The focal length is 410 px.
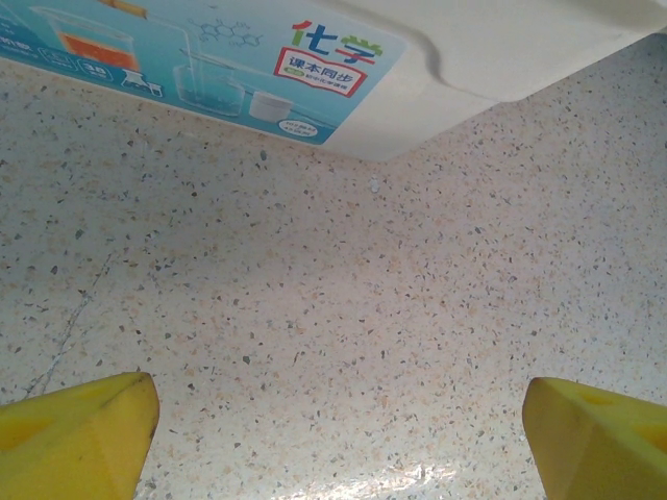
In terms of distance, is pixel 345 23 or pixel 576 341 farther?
pixel 576 341

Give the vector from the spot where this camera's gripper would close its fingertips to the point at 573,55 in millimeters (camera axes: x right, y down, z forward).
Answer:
(62, -86, 13)

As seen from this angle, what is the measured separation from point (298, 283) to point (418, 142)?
0.092 metres

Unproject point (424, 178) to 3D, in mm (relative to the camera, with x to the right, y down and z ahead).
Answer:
(55, -42, 243)

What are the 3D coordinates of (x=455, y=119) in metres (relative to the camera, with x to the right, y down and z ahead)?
(0.048, -0.051, 0.159)

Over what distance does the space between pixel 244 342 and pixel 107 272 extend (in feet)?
0.233

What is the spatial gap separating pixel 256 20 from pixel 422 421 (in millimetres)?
205

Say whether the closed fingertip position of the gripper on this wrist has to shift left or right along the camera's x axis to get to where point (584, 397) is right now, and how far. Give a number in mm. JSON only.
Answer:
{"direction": "right", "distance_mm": 47}

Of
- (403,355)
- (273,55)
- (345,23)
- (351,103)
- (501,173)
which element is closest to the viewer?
(345,23)

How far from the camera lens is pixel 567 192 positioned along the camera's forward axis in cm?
27.6

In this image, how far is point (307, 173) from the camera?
221mm

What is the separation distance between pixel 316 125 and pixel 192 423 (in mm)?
149

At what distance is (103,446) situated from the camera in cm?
7.4

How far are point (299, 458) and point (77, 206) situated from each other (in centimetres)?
16.0

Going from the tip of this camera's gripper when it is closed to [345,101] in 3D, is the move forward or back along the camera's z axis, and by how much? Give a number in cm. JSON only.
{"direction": "forward", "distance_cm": 6.5}

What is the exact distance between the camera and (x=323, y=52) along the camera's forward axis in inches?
5.03

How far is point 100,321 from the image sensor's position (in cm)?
18.2

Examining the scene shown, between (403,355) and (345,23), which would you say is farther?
(403,355)

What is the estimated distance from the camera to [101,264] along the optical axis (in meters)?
0.185

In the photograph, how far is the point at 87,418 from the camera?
0.070 m

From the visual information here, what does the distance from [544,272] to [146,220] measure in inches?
9.36

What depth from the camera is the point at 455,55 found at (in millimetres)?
117

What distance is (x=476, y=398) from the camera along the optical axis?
0.768 ft

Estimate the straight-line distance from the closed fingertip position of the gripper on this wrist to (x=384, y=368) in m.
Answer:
0.133

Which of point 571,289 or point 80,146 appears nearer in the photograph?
point 80,146

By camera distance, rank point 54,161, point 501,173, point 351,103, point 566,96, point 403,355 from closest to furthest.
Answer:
1. point 351,103
2. point 54,161
3. point 403,355
4. point 501,173
5. point 566,96

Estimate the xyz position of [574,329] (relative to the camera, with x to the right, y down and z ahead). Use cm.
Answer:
(15.8, 5.2, 26.3)
